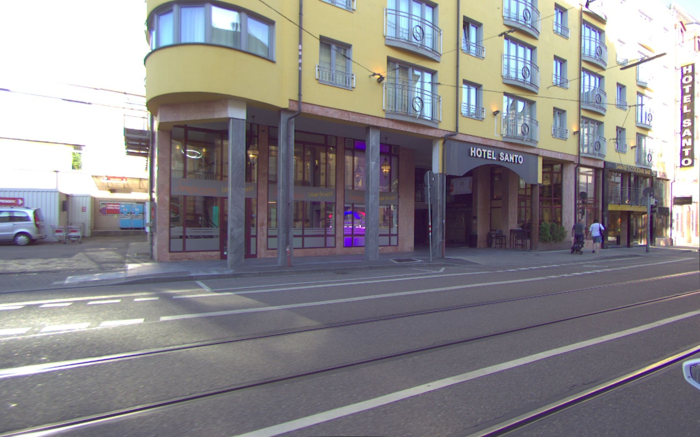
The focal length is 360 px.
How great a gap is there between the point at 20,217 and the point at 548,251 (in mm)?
24956

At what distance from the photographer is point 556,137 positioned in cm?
1986

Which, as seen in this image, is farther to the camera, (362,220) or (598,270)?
(362,220)

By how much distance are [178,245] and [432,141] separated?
35.3 feet

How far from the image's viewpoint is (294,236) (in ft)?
49.5

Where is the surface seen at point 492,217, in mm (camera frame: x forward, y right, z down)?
(23227, 9053, -226)

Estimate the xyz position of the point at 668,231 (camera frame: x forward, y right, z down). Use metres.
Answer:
(28.53, 25.06, 0.75)

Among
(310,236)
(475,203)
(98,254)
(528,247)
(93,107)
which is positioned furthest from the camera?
(93,107)

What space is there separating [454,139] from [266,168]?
27.0ft

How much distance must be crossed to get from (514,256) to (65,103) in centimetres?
3040

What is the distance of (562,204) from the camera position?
20.9 metres

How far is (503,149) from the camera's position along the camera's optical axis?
57.9 ft

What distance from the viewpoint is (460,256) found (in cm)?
1375

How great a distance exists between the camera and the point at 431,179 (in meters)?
14.2

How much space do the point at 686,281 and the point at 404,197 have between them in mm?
11114

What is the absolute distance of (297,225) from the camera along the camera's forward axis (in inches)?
596

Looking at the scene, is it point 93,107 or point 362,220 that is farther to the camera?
point 93,107

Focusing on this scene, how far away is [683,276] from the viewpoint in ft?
30.8

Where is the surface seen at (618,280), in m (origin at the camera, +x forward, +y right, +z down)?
(8.54, 6.32, 1.36)

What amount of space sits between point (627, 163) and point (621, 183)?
1306 millimetres

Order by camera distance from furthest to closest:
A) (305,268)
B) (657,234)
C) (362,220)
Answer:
(657,234) > (362,220) > (305,268)

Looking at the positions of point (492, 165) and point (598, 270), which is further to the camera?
point (492, 165)

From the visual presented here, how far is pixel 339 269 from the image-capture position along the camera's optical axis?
29.5ft
